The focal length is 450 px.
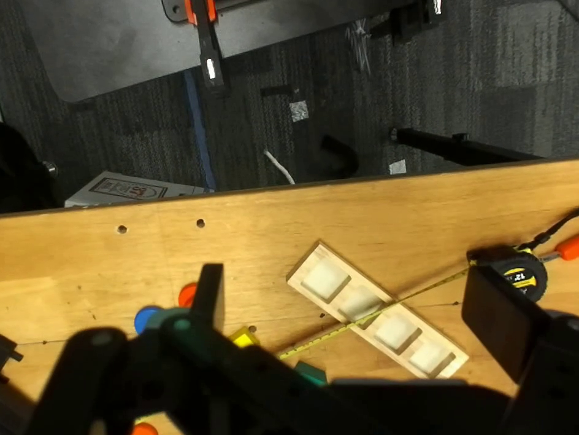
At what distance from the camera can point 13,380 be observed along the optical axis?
1.594 ft

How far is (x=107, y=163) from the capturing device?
1299mm

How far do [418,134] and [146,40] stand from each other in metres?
0.880

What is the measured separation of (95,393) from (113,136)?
51.57 inches

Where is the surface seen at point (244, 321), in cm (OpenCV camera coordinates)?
(-4.9, 11.2, 48.4)

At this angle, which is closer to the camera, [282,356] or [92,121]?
[282,356]

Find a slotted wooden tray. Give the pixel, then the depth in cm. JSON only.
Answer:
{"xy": [376, 310], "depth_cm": 48.3}

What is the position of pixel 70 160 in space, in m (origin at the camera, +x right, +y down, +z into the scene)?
(-0.645, -0.167, 1.288)

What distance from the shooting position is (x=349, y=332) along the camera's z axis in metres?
0.497

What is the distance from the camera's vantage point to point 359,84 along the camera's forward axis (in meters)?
1.292

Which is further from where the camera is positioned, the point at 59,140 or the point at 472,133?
the point at 472,133

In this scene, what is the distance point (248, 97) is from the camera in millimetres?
1277

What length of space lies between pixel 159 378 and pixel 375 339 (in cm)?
41.3

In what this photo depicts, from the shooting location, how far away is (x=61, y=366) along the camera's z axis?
94 millimetres

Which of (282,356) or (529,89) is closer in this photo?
(282,356)

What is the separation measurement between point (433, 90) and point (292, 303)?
103.1 cm

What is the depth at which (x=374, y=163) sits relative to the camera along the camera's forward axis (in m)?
1.361

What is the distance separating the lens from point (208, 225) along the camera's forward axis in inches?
17.77
